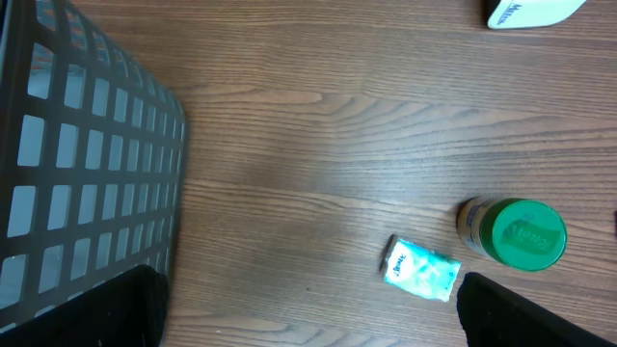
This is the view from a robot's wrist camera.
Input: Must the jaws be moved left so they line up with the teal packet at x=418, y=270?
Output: No.
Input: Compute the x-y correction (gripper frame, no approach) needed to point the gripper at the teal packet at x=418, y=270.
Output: Right by 12.0 centimetres, down by 17.3 centimetres.
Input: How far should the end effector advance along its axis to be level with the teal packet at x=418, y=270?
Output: Around 19.1 centimetres.
